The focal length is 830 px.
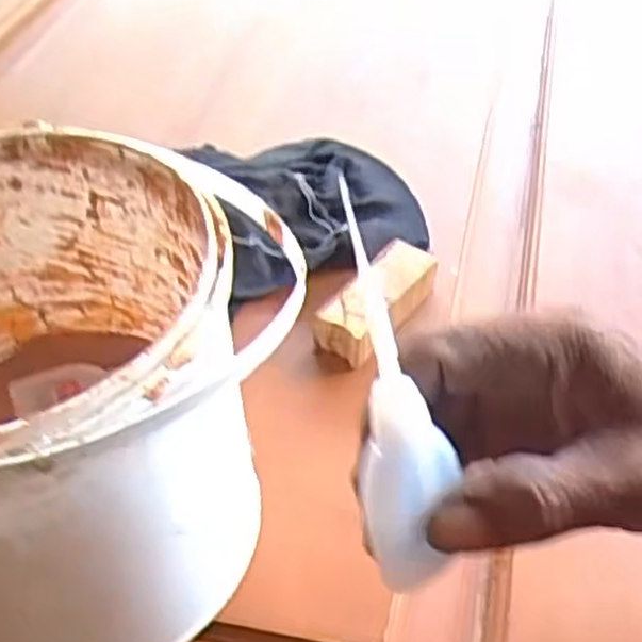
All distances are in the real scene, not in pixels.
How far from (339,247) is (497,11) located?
74.1cm

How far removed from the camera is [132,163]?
38.1cm

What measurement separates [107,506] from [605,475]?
0.587 ft

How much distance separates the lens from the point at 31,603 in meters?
0.345

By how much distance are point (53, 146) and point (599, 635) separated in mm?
352

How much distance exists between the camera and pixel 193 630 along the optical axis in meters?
0.415

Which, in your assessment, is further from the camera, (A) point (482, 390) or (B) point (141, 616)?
(B) point (141, 616)

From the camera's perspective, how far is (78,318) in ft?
1.538

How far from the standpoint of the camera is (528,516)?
0.242 m

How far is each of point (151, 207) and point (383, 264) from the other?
20.5 centimetres

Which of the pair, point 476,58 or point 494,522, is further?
point 476,58

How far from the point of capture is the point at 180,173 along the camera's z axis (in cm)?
36.7

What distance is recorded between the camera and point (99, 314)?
46.7 cm

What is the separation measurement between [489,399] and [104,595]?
7.39 inches

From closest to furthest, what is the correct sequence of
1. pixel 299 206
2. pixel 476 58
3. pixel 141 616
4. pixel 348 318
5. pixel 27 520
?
pixel 27 520, pixel 141 616, pixel 348 318, pixel 299 206, pixel 476 58

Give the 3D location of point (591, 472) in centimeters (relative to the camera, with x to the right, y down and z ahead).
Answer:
(8.0, 4.5, 24.3)

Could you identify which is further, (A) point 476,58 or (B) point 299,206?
(A) point 476,58

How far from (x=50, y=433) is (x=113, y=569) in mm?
95

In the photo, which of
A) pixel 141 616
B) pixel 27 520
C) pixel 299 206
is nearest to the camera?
pixel 27 520

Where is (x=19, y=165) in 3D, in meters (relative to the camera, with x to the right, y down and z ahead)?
(-0.141, -0.073, 0.396)

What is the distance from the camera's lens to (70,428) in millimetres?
272

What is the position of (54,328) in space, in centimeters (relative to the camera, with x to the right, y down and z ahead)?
(-14.7, 0.4, 47.1)

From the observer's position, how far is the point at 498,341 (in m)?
0.257
